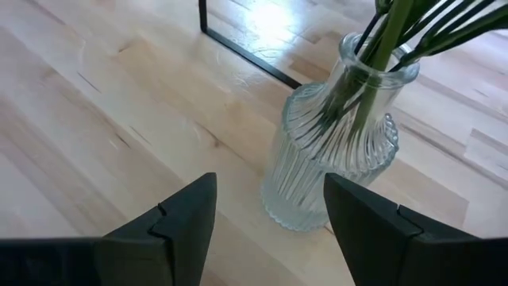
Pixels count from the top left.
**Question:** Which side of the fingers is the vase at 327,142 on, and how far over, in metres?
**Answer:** 0.024 to the right

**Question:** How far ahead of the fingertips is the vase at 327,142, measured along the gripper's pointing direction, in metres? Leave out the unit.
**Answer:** 0.015

